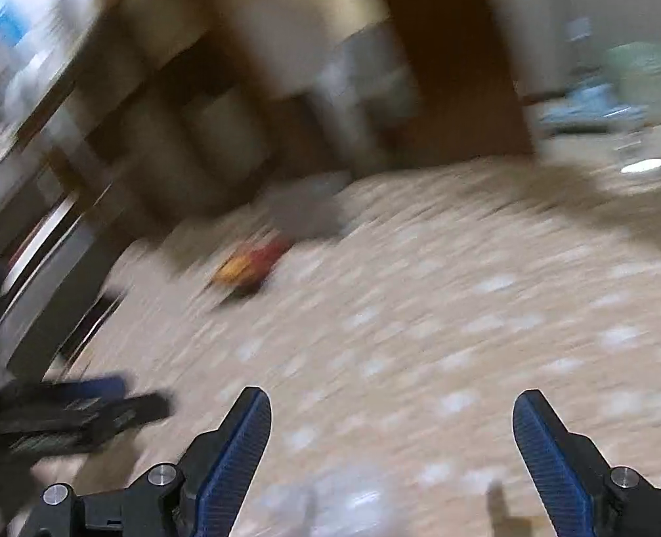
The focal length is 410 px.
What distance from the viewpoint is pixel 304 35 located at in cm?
33.2

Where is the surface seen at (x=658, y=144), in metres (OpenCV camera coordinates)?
(0.911, -0.375, 0.828)

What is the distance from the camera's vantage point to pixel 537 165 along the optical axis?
0.268 meters

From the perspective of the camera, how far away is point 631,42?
90.0 centimetres

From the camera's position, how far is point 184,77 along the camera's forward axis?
385 millimetres

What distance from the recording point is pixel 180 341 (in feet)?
1.271

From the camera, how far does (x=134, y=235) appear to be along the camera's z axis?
2.328 feet

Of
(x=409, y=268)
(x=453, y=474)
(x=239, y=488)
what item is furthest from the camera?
(x=409, y=268)

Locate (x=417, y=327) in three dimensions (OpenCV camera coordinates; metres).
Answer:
(0.055, 0.038, 0.252)

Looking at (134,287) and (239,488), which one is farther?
(134,287)

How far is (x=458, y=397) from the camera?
199 millimetres

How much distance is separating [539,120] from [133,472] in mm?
416

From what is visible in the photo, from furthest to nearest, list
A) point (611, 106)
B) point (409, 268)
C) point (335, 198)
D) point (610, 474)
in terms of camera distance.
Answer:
point (611, 106)
point (335, 198)
point (409, 268)
point (610, 474)

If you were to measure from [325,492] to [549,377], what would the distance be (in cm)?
13.4

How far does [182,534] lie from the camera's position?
65 mm

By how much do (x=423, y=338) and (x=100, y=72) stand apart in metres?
0.507

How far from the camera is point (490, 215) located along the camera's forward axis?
30.0 cm

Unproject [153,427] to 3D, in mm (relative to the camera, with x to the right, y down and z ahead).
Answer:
(-156, 133, 306)

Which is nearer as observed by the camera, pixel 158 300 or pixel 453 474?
pixel 453 474

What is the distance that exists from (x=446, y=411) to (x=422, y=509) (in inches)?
2.15

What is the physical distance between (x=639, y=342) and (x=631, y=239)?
87 millimetres

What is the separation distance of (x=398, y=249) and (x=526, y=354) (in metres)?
0.154
